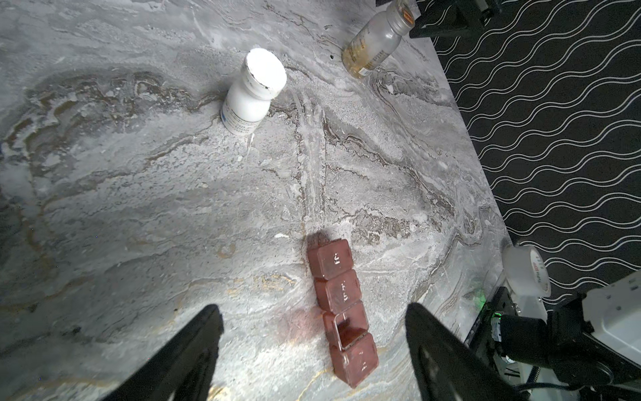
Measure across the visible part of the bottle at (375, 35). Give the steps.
Actual size ≈ 4.9 cm
Edges: (365, 25), (391, 52)
Size in the image = sqrt((391 - 365)^2 + (52 - 25)^2) = 37 px
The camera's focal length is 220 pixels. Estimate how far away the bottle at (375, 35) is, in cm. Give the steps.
Distance = focal length * actual size / size in the image = 220 * 4.9 / 37 = 29.1 cm
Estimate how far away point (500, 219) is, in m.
0.549
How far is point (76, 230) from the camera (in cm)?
13.9
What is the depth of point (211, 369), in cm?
8.5
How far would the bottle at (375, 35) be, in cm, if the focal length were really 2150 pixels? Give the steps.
Distance = focal length * actual size / size in the image = 2150 * 4.9 / 37 = 284.7 cm
